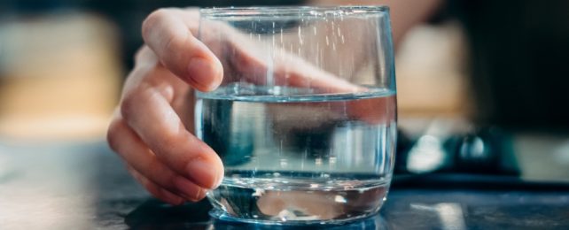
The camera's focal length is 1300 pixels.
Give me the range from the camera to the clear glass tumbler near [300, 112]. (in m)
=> 0.529 m, roughly.
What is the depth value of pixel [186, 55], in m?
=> Close to 0.546 m.
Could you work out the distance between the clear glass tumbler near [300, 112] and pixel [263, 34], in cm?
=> Roughly 3.5 cm.
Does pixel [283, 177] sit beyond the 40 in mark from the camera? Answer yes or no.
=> No
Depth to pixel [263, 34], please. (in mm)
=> About 532 mm.
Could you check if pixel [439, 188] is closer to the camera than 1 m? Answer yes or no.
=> Yes
